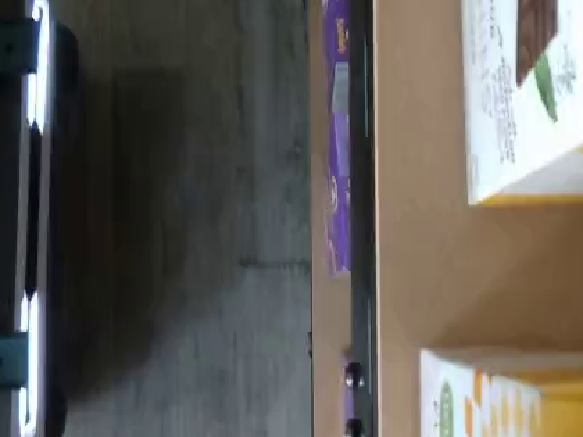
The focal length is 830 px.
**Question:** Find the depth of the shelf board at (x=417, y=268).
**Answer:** 10.2 in

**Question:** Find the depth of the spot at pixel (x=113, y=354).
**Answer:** 38.3 in

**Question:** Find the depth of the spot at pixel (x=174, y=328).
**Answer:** 38.4 in

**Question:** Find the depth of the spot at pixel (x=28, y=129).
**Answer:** 26.5 in

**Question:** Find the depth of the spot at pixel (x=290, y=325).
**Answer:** 38.4 in

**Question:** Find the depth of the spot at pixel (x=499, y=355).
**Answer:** 8.4 in

